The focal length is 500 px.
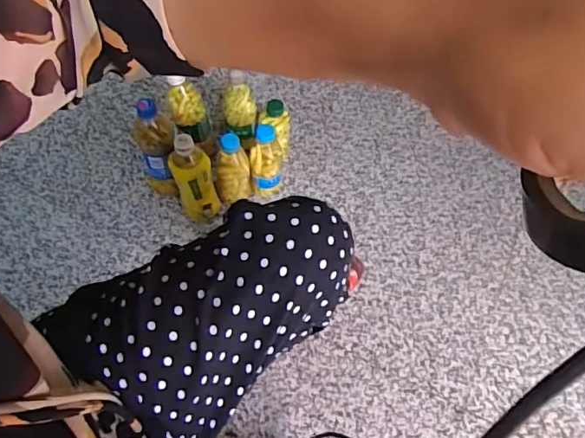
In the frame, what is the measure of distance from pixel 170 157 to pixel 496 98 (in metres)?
0.744

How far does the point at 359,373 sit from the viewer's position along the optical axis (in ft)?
2.755

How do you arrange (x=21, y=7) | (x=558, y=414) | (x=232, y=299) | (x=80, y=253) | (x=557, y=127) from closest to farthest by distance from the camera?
(x=557, y=127) → (x=21, y=7) → (x=232, y=299) → (x=558, y=414) → (x=80, y=253)

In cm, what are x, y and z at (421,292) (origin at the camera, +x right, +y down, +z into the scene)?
(23.2, 13.2, 91.2)

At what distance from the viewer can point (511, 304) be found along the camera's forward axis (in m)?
0.907

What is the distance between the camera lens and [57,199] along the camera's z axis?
97.0 cm

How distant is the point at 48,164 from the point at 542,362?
3.286 ft

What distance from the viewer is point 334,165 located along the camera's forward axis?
3.391ft

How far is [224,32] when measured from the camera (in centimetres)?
20.8

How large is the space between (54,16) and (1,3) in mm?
24

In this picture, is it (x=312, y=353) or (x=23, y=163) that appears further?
(x=23, y=163)

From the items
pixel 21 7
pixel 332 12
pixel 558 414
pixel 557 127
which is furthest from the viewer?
pixel 558 414

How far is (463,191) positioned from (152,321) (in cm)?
76.2

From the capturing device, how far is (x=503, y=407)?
2.716 ft

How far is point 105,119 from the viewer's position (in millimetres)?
1057

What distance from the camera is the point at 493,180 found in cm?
103.6

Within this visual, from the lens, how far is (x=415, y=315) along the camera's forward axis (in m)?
0.891

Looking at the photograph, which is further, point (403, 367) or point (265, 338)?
point (403, 367)

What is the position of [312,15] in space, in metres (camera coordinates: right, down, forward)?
(0.007, -0.069, 0.169)

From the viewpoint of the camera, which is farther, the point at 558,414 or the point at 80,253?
the point at 80,253

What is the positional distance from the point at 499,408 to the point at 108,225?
0.760 metres

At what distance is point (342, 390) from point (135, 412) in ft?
1.542

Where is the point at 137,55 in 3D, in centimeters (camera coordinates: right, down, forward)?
(-7.8, -8.2, 24.7)
